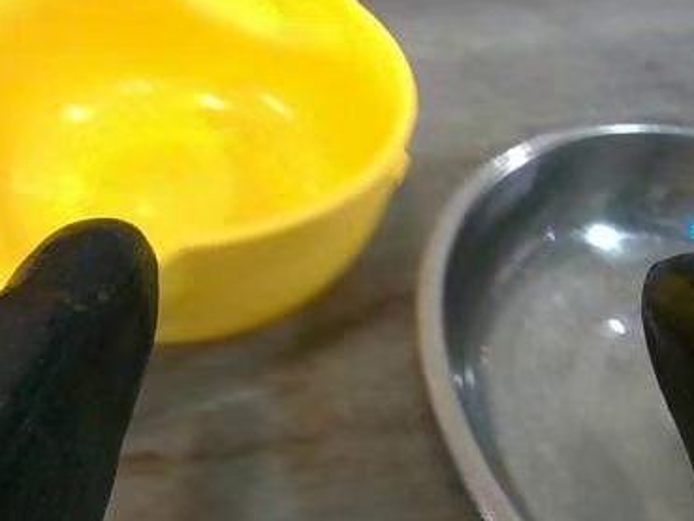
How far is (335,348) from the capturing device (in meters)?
0.187

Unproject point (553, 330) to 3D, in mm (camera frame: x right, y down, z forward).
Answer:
(52, 17, 193)

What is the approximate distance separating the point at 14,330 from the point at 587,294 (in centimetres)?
16.0

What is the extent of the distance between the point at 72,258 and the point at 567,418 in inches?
5.13

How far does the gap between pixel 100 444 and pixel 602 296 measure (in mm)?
153

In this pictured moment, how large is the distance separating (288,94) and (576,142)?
8.0 cm

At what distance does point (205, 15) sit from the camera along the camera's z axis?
0.682ft

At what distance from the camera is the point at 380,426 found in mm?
175

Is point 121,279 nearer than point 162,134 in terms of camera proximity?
Yes

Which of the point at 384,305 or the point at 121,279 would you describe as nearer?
the point at 121,279

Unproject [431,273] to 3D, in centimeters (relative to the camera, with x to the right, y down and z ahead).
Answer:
(1.8, 0.3, 16.9)

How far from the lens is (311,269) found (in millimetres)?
161

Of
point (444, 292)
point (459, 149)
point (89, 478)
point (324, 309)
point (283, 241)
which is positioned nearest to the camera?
point (89, 478)

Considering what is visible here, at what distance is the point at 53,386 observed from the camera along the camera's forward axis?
2.67 inches

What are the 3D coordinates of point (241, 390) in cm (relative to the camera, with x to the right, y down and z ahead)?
(-2.4, 3.0, 17.7)

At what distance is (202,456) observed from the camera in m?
0.166

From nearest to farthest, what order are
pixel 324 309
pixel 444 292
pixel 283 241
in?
1. pixel 283 241
2. pixel 444 292
3. pixel 324 309

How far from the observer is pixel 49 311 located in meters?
0.074

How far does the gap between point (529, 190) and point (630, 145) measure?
3.6 centimetres

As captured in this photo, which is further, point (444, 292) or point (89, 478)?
point (444, 292)

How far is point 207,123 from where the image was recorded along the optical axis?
21.5 cm

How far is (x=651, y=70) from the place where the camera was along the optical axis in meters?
0.295

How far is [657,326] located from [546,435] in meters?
0.082
